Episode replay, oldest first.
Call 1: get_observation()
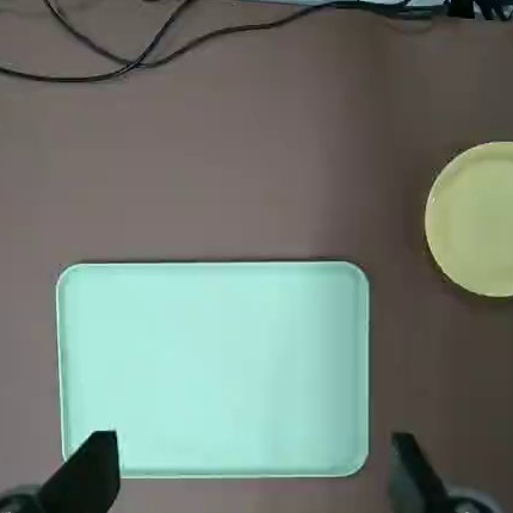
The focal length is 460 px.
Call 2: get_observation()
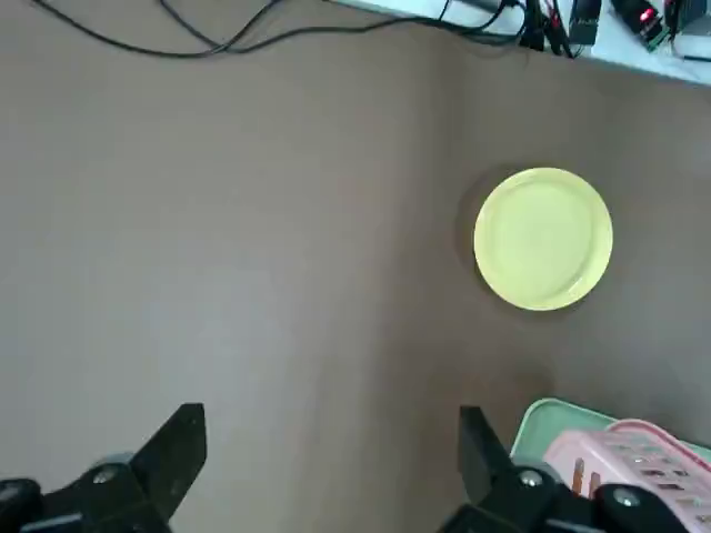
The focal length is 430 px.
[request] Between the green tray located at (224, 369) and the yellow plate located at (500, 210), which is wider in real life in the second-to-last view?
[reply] green tray
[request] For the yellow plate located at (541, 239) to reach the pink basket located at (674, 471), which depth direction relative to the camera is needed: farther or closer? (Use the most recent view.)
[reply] closer
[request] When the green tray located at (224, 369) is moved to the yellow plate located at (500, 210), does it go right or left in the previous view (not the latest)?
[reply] right
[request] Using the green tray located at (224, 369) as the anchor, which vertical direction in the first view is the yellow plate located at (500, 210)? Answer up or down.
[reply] up
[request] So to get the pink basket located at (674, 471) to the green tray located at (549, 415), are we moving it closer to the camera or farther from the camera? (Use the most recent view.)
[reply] farther
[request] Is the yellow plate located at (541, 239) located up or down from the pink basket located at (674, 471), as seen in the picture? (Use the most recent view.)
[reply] up
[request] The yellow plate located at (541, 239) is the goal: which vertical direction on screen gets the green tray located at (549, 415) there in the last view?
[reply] up
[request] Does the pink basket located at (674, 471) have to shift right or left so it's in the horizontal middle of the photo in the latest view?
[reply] left
